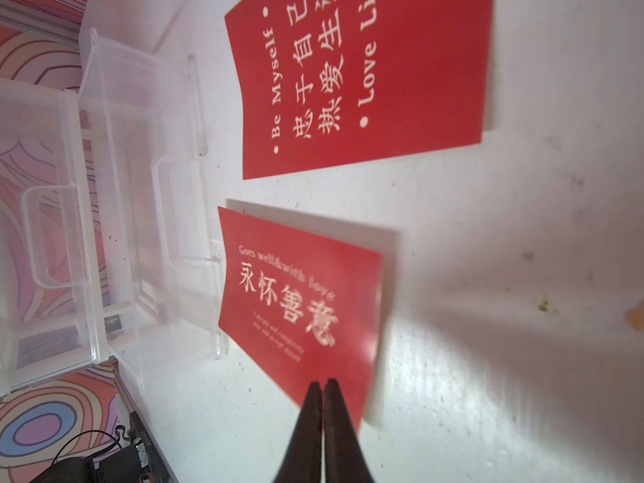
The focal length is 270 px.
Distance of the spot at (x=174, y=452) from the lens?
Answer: 0.380 meters.
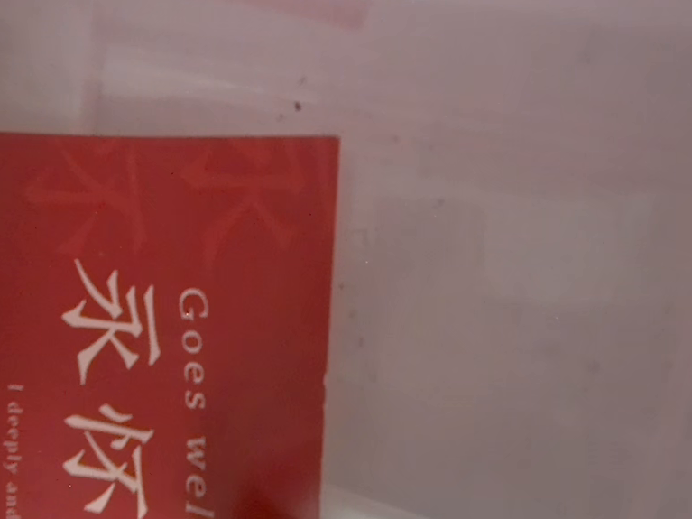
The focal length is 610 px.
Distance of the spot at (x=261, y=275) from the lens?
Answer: 0.105 meters.
